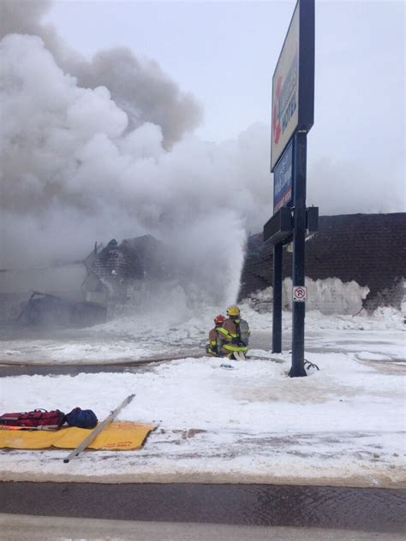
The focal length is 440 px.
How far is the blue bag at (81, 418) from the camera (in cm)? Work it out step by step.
Edges: (65, 416), (97, 420)
Physical size: about 31.1 cm
Size in pixels = sqrt((97 - 65)^2 + (420 - 416)^2) = 32 px
Distance = focal length * physical size / size in pixels = 440 * 31.1 / 32 = 427.6 cm
